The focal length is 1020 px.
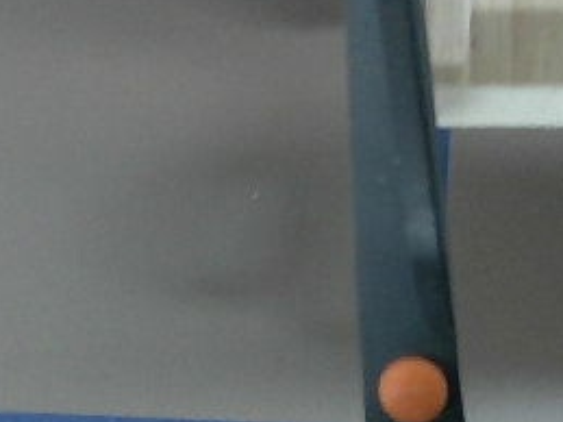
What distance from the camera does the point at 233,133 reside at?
388 mm

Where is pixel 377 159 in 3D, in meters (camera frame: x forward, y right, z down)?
(0.149, 0.014, -0.007)

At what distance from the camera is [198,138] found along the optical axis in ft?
1.28

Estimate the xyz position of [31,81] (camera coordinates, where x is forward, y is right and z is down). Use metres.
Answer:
(0.391, -0.093, -0.048)

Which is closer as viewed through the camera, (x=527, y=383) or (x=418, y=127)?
(x=418, y=127)

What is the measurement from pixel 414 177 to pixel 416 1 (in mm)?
25

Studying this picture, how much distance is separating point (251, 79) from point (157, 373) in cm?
11.9

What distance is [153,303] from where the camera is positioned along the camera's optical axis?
0.40 meters

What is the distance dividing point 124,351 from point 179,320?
0.081 feet

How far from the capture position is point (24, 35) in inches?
15.34

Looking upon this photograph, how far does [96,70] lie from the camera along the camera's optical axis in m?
0.39

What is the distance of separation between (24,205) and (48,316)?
4.4 centimetres

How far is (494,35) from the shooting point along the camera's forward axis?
10.77 inches

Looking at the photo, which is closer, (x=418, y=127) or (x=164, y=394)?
(x=418, y=127)

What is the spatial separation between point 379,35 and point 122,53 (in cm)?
25.5

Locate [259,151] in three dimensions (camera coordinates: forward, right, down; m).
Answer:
(0.388, -0.008, -0.022)

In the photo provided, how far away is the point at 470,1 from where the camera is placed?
27.1cm

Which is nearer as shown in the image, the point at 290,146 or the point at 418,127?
the point at 418,127

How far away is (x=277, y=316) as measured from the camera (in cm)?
39.4

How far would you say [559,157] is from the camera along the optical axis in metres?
0.38

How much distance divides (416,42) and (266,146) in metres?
0.24
